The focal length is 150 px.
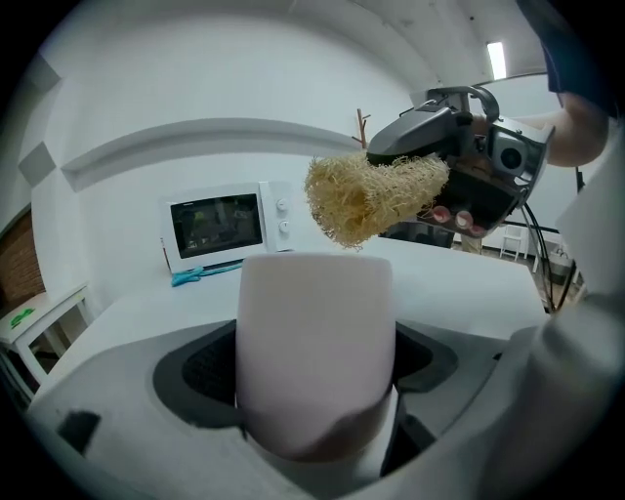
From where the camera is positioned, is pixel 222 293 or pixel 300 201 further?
pixel 300 201

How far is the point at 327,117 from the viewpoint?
2.779 ft

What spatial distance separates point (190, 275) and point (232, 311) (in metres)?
0.227

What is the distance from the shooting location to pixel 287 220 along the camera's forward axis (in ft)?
1.603

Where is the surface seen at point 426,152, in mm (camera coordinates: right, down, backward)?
(72, -60, -70)

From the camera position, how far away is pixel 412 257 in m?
0.367

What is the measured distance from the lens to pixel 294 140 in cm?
89.9

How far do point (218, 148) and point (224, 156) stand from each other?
0.214ft

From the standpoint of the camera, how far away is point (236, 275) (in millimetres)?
355

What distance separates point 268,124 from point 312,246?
803mm

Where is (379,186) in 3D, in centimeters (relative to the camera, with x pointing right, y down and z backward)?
(3.1, -2.9, -6.3)

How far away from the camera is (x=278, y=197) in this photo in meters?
0.458

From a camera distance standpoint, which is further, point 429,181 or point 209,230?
point 209,230

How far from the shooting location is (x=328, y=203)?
0.086m

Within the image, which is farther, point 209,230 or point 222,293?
point 209,230

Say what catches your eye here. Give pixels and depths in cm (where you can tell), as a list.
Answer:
- cup (314, 313)
- loofah (376, 196): 6.4 cm

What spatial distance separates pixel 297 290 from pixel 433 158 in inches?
4.38

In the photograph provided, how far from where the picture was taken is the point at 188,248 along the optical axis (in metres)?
0.361
